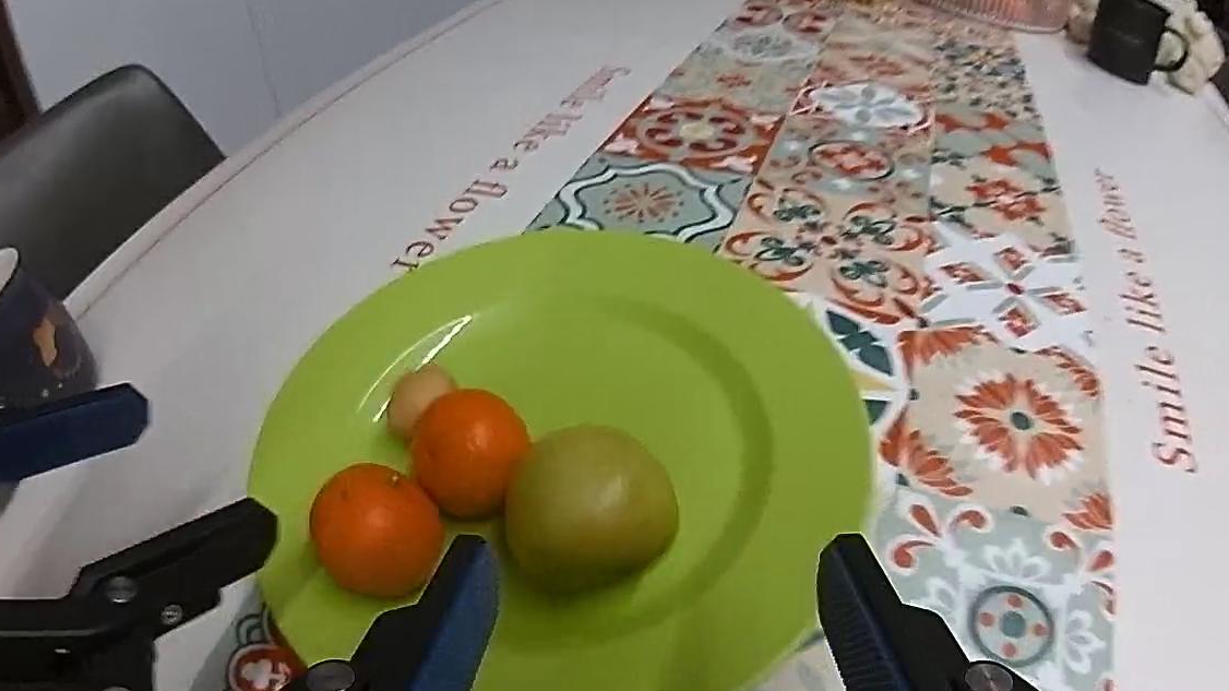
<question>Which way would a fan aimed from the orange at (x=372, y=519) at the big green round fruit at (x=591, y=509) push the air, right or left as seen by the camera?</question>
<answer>right</answer>
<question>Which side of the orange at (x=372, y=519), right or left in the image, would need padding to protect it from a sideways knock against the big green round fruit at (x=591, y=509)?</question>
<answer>right</answer>
